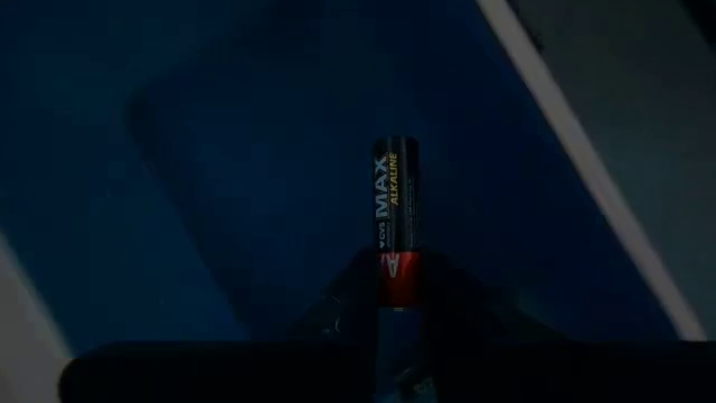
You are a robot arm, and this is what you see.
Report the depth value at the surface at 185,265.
0.152 m
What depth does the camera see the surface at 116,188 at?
0.154 m
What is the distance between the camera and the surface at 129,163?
0.154 m
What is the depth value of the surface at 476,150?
0.151 m
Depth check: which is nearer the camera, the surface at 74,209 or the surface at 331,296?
The surface at 331,296
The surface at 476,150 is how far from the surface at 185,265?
0.131 m
